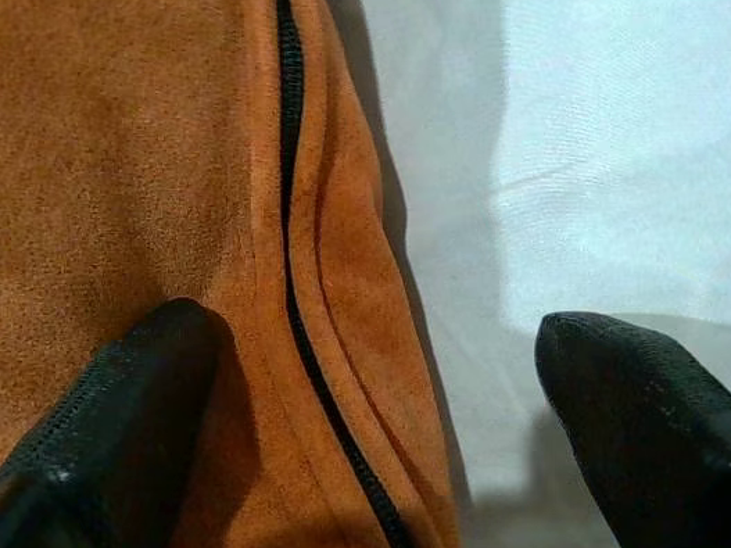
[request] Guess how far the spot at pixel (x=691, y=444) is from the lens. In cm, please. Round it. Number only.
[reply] 7
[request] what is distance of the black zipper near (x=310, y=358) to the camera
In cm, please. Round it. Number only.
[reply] 10
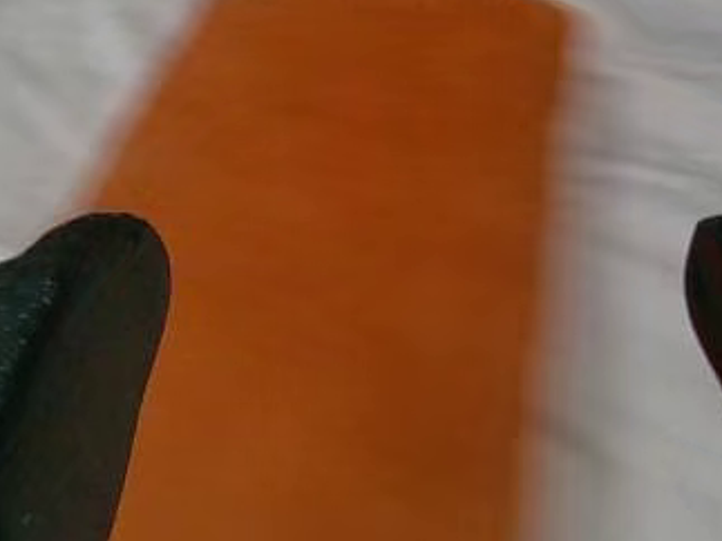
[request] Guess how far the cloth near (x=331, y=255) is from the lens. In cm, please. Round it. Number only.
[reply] 31
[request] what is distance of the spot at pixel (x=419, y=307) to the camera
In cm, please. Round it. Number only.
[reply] 31
